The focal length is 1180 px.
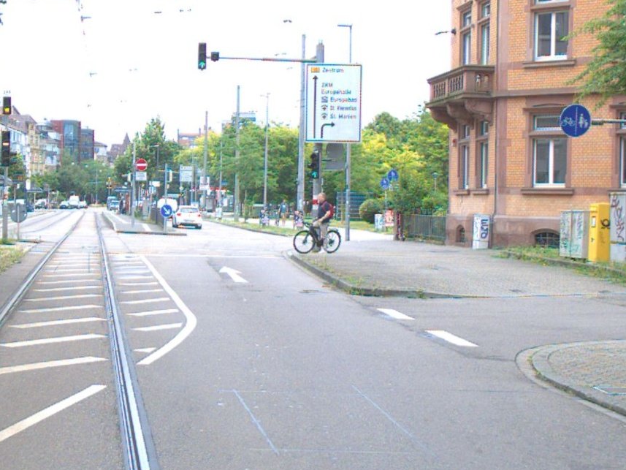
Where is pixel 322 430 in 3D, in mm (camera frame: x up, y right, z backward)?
(-1266, 59, -8118)

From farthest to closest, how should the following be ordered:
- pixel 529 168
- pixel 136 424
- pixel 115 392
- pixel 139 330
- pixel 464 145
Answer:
1. pixel 464 145
2. pixel 529 168
3. pixel 139 330
4. pixel 115 392
5. pixel 136 424

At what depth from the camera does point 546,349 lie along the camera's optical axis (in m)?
13.3

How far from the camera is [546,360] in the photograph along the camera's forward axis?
1225 cm

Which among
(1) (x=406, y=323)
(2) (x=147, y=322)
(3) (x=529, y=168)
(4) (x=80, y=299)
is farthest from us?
(3) (x=529, y=168)

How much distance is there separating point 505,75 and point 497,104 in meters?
0.89

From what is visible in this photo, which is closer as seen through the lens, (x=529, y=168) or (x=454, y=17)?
(x=529, y=168)

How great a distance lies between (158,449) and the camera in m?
7.33

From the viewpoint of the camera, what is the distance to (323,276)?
24.7 meters

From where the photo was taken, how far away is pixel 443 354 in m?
12.3

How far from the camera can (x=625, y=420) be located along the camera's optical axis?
9024 millimetres

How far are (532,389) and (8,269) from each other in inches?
640

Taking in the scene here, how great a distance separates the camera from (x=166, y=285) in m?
20.7

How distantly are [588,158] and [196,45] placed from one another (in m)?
12.4

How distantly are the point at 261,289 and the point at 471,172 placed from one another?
2137 cm

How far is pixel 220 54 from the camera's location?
37.4 metres

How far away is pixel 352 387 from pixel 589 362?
3144 millimetres

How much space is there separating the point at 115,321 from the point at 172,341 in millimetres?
2435

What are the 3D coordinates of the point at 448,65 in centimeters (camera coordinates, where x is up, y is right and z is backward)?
(579, 480, -4289)

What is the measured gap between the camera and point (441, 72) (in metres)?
40.3

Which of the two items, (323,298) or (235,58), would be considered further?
(235,58)

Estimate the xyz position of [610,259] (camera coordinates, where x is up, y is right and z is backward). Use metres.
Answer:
(-0.48, 6.21, -25.66)
